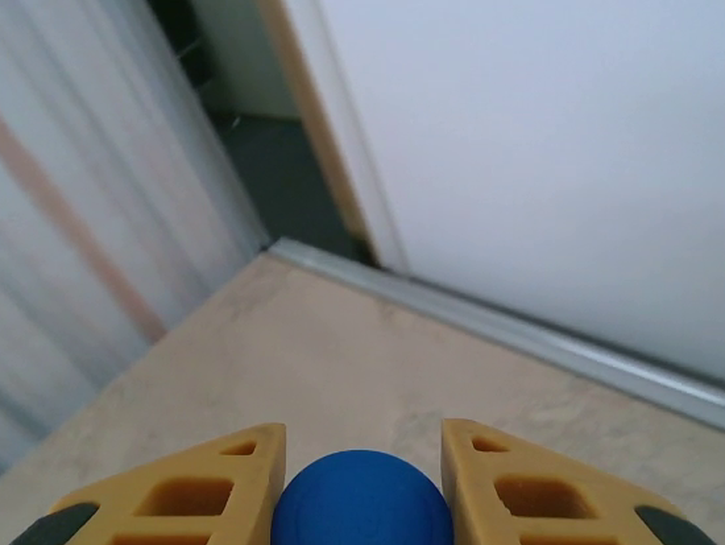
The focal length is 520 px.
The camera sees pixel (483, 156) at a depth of 600 mm.
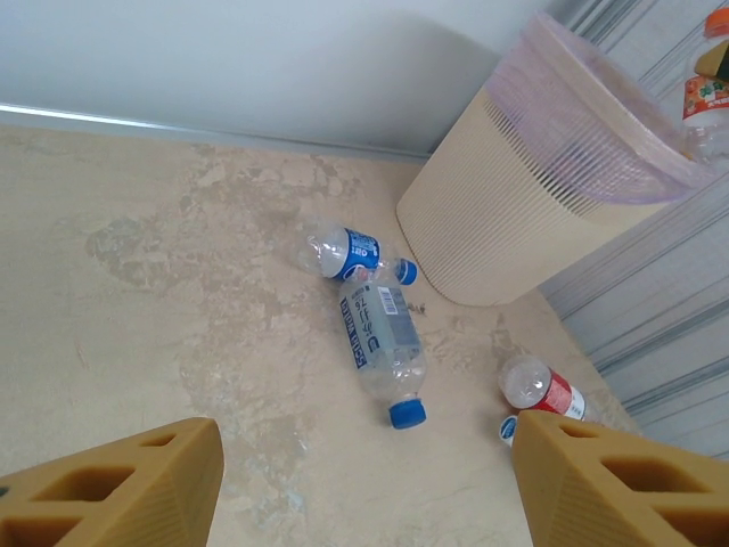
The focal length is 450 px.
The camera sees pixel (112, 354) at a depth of 332 mm.
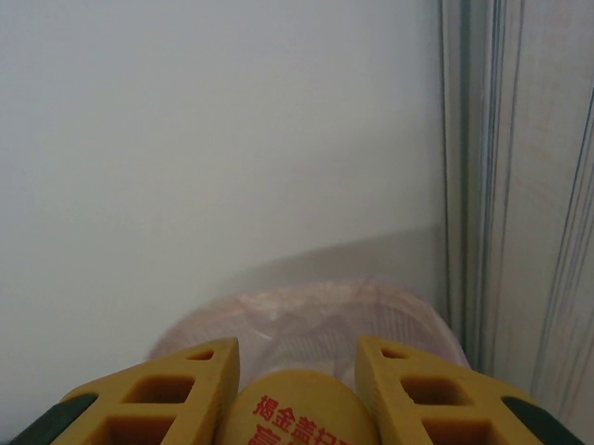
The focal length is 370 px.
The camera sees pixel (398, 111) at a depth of 428 mm.
